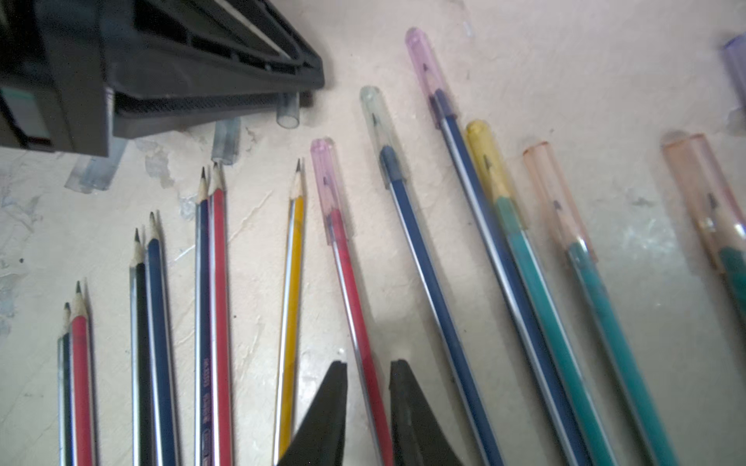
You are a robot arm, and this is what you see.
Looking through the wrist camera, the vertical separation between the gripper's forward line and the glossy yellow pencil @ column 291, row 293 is 0.5 inches up.
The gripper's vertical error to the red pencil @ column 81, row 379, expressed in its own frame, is 1.3 inches down.
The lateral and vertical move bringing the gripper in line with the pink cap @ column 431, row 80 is 1.1 inches to the right and 3.6 inches up.
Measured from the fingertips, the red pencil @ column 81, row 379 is 5.9 inches away.
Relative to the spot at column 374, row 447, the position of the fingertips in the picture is higher.
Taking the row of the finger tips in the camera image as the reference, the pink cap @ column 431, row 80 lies above it.
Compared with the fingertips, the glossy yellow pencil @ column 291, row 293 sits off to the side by 1.4 inches to the left.
